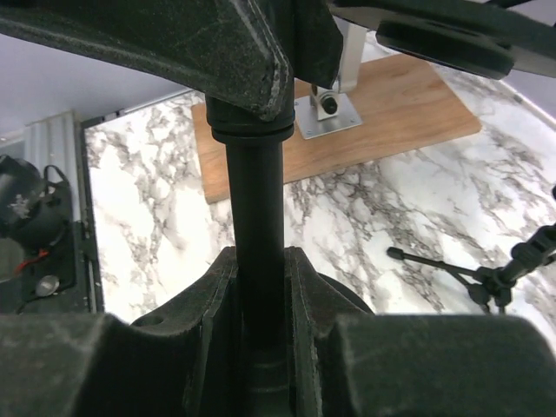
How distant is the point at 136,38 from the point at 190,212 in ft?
1.468

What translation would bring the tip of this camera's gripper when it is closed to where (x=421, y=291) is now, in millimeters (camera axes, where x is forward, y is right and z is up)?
(259, 176, -78)

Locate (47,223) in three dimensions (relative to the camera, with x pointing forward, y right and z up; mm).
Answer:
(470, -324, -19)

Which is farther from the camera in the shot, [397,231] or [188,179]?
[188,179]

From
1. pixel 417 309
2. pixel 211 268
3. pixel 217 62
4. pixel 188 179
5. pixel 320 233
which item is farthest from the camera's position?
pixel 188 179

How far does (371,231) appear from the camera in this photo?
46.0 cm

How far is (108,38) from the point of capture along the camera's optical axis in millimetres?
75

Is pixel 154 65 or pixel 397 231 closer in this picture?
pixel 154 65

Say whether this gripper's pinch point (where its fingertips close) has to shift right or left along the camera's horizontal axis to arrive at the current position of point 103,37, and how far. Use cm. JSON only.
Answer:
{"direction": "left", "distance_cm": 3.3}

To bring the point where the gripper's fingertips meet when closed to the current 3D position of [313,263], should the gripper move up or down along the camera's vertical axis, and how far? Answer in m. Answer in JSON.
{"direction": "down", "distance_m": 0.049}

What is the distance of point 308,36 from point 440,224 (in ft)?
1.388

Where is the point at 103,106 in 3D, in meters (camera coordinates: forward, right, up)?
(0.690, -0.360, 0.212)

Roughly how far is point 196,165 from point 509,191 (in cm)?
46.7

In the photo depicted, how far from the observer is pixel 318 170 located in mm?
515

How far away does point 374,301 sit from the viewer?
1.340ft

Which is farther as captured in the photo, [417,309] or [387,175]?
[387,175]

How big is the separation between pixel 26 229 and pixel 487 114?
71.0cm

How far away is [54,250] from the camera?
0.488 m

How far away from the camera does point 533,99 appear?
0.560 meters

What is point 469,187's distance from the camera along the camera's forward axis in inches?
18.97

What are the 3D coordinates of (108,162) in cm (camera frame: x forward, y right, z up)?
(58.4, -29.6, 8.2)

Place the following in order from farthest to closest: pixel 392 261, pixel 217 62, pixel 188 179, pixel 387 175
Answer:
pixel 188 179 → pixel 387 175 → pixel 392 261 → pixel 217 62

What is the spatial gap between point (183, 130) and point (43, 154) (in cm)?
26.2

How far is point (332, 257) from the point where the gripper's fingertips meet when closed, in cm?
30.7

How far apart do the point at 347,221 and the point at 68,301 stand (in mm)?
390

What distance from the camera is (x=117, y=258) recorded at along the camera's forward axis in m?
0.478

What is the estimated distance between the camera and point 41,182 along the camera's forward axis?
17.19 inches
